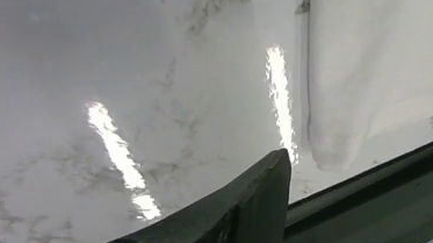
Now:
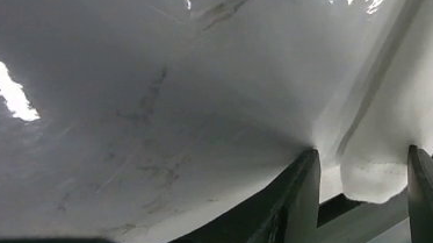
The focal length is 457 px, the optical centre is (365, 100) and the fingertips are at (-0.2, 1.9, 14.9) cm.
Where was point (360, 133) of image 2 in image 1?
[313, 119]
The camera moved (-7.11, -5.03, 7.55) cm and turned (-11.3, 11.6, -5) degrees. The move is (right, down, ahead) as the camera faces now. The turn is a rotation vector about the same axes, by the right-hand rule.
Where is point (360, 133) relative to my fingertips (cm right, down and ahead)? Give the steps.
In image 1: (313, 119)
Lens distortion: small
Without the rotation = (313, 119) rotated by (11.3, -11.6, 5) degrees = (217, 18)
Disparity in x = 217 - 360 = -143 px
Pixels from centre = 217 - 365 = -148 px
Depth = (focal length * move right - pixels from centre * move ahead) / disparity = (457 * (-7.11) - (-148) * 7.55) / (-143) = (-3249.27 - (-1117.4)) / (-143) = -2131.87 / (-143) = 14.9 cm
Right of the camera = (x - centre x) * depth / focal length = (360 - 365) * 14.9 / 457 = -0.2 cm
Down from the camera = (y - centre y) * depth / focal length = (133 - 100) * 14.9 / 457 = 1.1 cm
Offset = (right, down, depth) - fingertips = (-0.2, 1.1, 14.9) - (-0.2, 1.9, 14.9) = (0.0, -0.8, 0.0) cm
Between the fingers? maybe
